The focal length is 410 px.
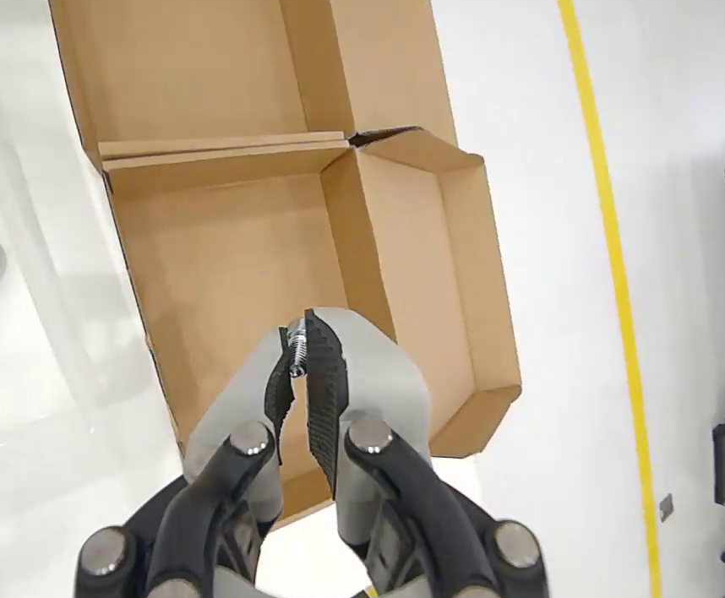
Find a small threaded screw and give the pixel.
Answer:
(297,353)

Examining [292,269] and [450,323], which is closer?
[292,269]

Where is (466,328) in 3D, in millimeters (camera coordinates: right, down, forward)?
(139, 41, 575)

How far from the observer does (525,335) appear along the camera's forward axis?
5.343 feet

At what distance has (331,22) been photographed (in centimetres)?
38.8

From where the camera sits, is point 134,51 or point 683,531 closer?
point 134,51

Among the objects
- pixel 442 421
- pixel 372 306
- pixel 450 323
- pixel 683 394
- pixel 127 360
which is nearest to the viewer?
pixel 127 360

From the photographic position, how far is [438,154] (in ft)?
1.579

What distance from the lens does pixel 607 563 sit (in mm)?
1853

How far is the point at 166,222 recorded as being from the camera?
1.199 feet

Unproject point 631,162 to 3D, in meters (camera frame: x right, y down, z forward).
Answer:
(1.233, -0.629, 1.964)

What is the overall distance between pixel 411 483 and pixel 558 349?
1.825 m

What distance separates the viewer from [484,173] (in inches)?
22.39

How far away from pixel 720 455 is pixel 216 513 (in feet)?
10.445

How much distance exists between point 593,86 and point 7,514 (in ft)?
7.575

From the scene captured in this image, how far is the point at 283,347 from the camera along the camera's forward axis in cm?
11.9

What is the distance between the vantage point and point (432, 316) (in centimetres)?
48.4

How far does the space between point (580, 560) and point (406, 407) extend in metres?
2.252
